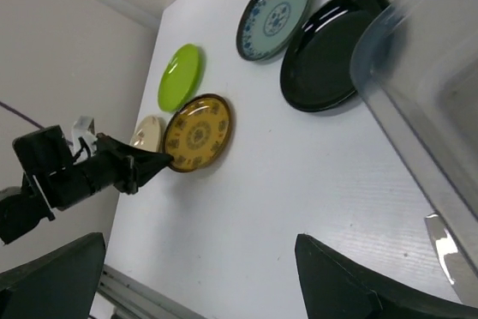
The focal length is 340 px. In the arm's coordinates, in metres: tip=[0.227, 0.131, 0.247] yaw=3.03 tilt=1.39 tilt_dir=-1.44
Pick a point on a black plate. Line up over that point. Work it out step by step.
Black plate: pixel (315, 75)
Spot straight below the gripper: (423, 286)
Offset right in the picture ≈ -0.063 m
Offset up in the picture ≈ 0.266 m
Picture right, in the arm's axes = (cos(yaw), sin(yaw)) = (cos(3.03), sin(3.03)) = (-0.994, 0.111)
Picture up, in the arm's axes = (-sin(yaw), cos(yaw)) = (-0.111, -0.994)
Move = offset right × picture right + offset up × picture up = -0.063 × (-0.994, 0.111) + 0.266 × (-0.111, -0.994) = (0.033, -0.271) m
New position = tip + move = (0.227, 0.131) + (0.033, -0.271) = (0.260, -0.140) m
Distance to move = √(0.033² + (-0.271)²) = 0.273 m
Lined up before moving (within 0.02 m)? 0.273 ≥ 0.02, so no
